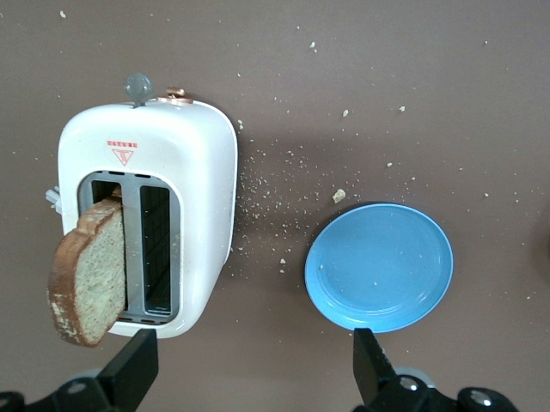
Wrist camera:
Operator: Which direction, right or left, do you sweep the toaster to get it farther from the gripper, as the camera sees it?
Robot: Left
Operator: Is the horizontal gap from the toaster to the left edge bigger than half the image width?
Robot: No
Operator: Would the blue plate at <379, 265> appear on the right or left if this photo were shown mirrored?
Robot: Left
